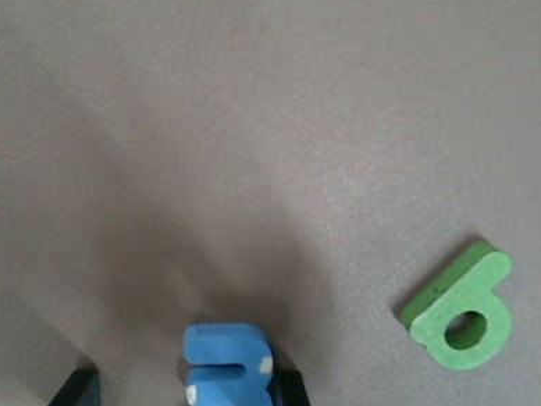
1. Please report the distance between the lens and the point at (358, 22). Use mm. A rough figure will do. Format: JSON
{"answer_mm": 134}
2. Find the distance between the point at (173, 277) and the camera. Use mm. A rough figure will do. Format: JSON
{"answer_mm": 142}
3. At what distance from the camera does the point at (438, 39) appear? Use mm. A rough figure will do. Format: JSON
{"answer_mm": 137}
